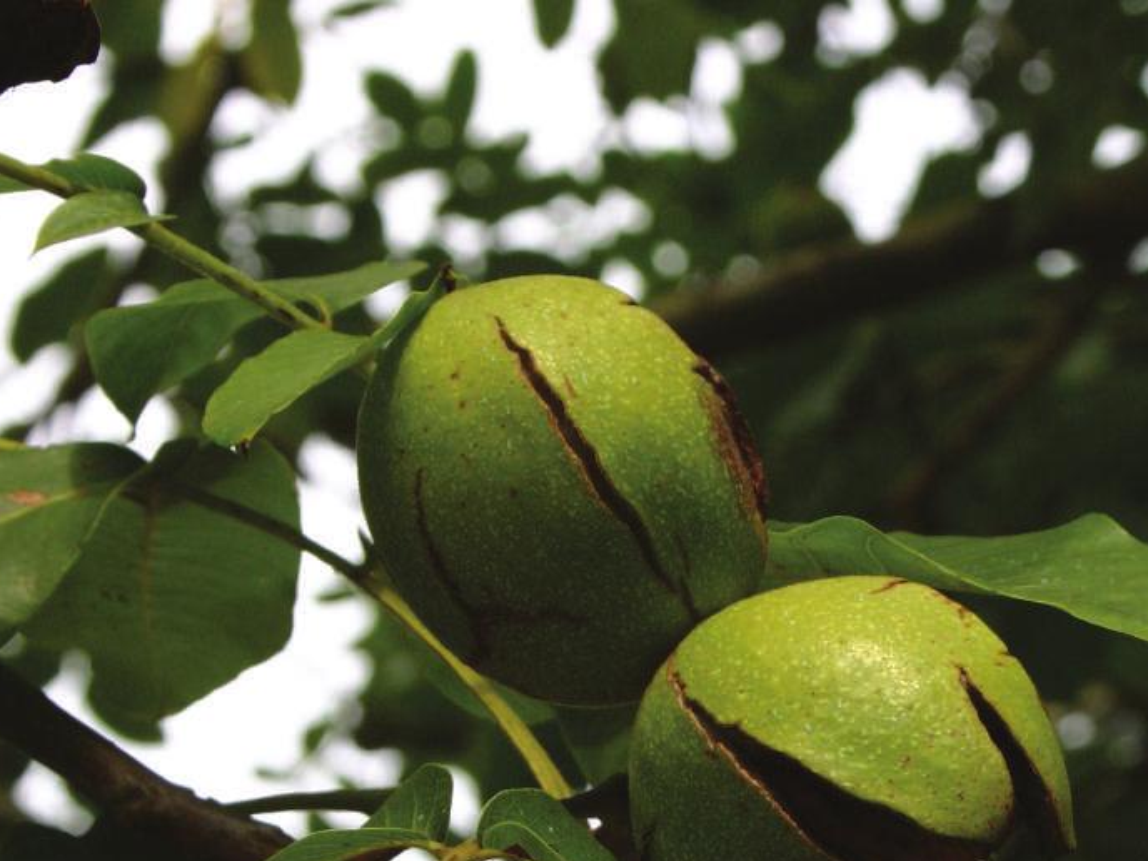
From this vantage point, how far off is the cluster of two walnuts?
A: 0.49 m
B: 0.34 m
B

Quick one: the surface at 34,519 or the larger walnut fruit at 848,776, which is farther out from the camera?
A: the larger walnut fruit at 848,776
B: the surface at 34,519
B

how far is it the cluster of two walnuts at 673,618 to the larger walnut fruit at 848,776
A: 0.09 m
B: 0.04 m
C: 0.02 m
B

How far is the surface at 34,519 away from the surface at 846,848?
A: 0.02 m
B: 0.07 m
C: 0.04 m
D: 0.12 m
D

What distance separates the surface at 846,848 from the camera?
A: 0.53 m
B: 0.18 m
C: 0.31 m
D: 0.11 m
C

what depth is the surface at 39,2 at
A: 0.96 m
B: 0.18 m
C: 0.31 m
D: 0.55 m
C

